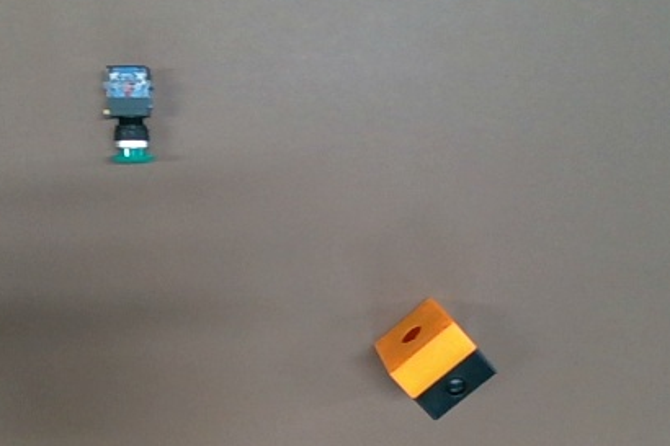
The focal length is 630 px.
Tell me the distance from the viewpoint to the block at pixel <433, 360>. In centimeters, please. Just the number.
54.8
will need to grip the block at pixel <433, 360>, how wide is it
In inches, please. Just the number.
2.8
